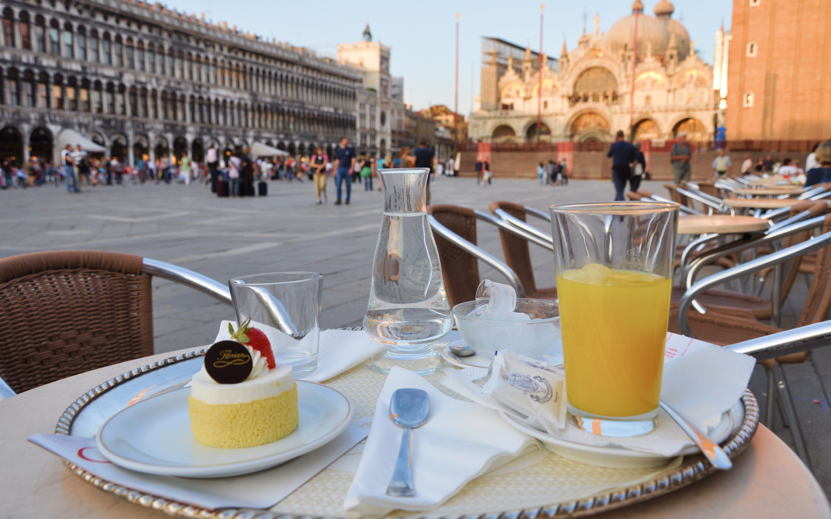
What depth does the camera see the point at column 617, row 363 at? 47.3 cm
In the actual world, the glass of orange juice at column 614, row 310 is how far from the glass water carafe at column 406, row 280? 22.7 cm
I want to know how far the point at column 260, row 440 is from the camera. 47.6 cm
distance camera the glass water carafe 66.2 cm
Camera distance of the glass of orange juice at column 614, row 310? 47.3 cm
